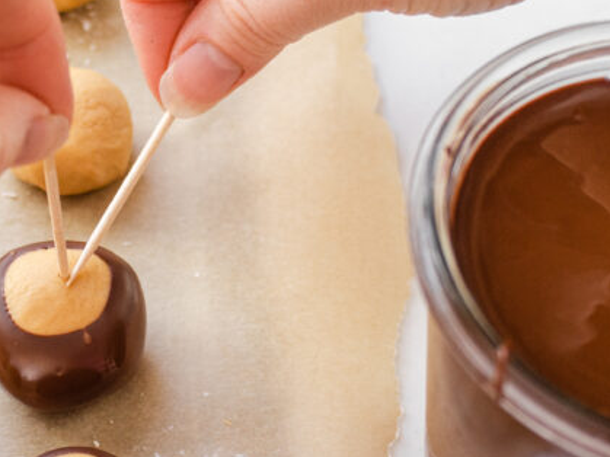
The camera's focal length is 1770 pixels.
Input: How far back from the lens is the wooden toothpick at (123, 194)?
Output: Around 12.5 inches
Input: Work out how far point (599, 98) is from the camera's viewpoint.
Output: Around 10.8 inches
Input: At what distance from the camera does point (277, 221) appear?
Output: Around 14.1 inches
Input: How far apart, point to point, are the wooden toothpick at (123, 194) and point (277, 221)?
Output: Around 2.0 inches
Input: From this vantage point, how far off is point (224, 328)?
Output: Around 13.7 inches
